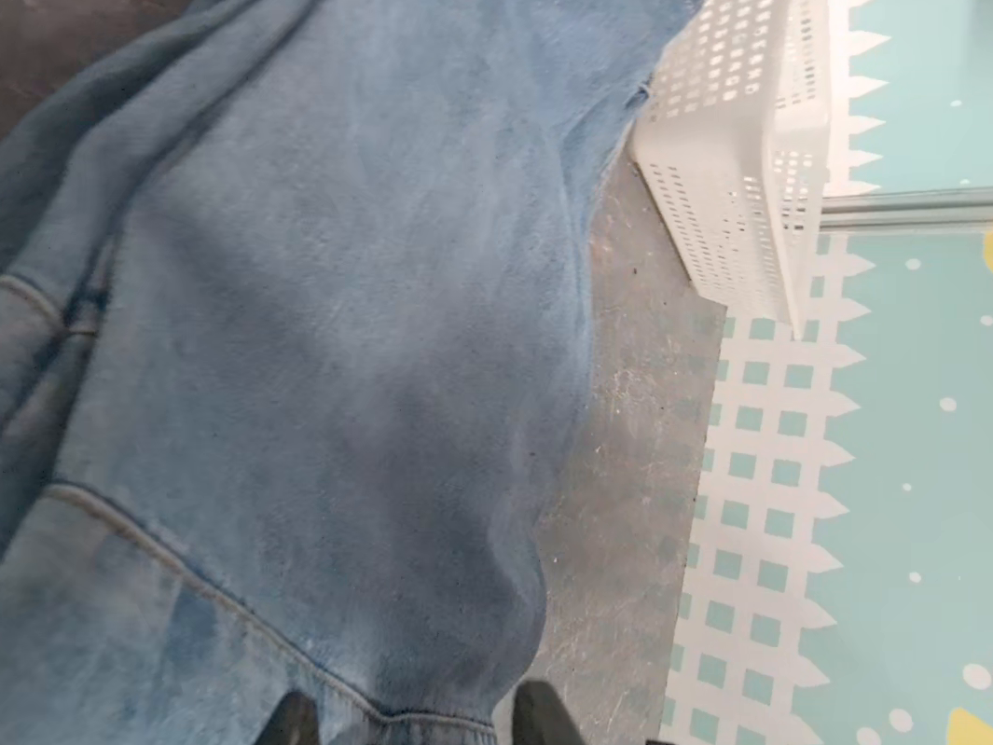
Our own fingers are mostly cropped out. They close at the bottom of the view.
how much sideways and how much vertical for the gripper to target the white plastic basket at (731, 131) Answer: right by 21.4 centimetres, up by 3.3 centimetres
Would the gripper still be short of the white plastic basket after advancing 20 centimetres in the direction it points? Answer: yep
